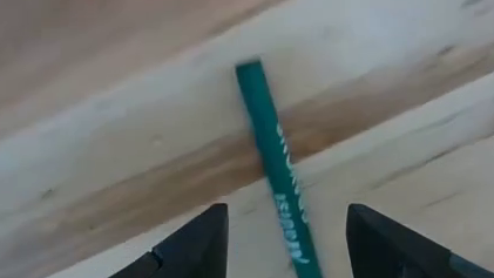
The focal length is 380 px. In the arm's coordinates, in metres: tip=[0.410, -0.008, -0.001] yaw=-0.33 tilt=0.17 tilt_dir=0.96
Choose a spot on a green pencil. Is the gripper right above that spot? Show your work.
Green pencil: at (250, 73)
Where the gripper would land: (291, 214)
Offset right in the picture ≈ -0.011 m
Offset up in the picture ≈ 0.043 m
Picture right, in the arm's axes = (cos(yaw), sin(yaw)) = (cos(-0.33), sin(-0.33)) = (0.946, -0.324)
Picture up, in the arm's axes = (-sin(yaw), cos(yaw)) = (0.324, 0.946)
Move = offset right × picture right + offset up × picture up = -0.011 × (0.946, -0.324) + 0.043 × (0.324, 0.946) = (0.004, 0.044) m
Goal = tip + move = (0.410, -0.008) + (0.004, 0.044) = (0.414, 0.036) m
Distance to move = √(0.004² + 0.044²) = 0.044 m
Lined up (within 0.02 m)? 0.044 ≥ 0.02, so no
